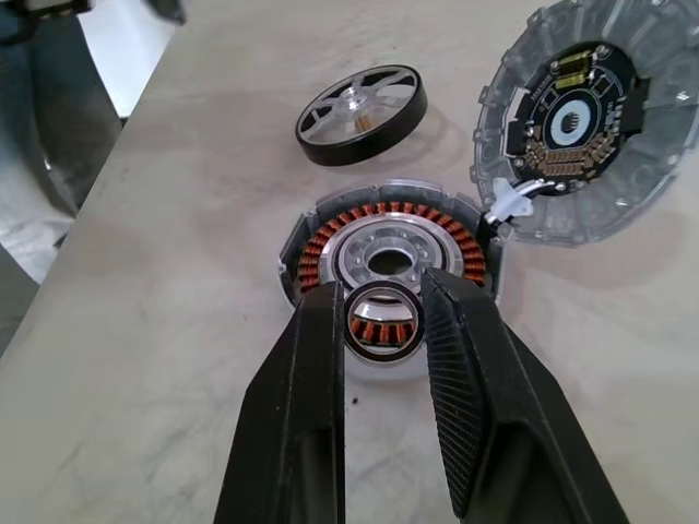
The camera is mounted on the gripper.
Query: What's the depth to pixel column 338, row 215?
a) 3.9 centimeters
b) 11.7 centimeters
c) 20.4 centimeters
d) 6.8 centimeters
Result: c
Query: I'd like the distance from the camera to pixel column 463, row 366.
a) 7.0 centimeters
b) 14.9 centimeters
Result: a
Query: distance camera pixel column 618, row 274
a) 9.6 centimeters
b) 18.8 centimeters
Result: b
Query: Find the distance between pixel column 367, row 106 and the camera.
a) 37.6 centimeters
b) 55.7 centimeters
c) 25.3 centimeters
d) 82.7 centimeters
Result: c
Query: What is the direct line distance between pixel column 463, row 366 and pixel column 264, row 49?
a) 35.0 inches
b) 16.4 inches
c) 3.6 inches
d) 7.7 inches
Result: b
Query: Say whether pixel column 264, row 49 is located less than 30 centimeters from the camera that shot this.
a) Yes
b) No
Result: b
